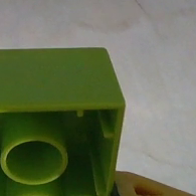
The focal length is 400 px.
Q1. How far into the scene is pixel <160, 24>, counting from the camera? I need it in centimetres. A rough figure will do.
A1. Depth: 17 centimetres.

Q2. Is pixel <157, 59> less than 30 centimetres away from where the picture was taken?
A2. Yes

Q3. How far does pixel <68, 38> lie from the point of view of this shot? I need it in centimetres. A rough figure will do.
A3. 18 centimetres.

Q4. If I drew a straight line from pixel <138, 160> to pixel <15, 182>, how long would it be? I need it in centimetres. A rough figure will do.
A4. ~12 centimetres

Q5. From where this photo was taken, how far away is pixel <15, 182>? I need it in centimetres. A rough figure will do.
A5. It's roughly 9 centimetres from the lens.

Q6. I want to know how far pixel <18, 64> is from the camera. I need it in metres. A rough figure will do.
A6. The depth is 0.08 metres.

